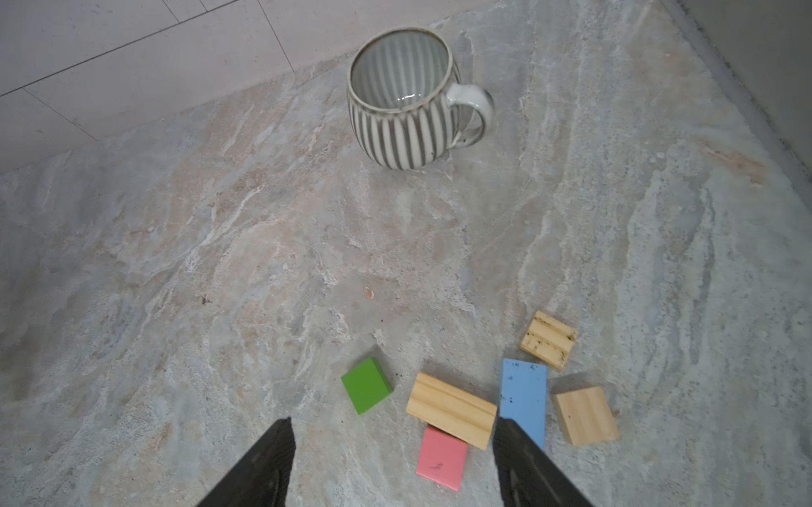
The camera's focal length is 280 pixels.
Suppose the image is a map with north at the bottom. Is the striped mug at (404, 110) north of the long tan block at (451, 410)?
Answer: No.
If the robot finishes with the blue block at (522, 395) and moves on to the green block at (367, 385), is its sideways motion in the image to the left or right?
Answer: Left.
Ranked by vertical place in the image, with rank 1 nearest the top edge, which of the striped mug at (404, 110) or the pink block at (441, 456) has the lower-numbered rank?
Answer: The striped mug.
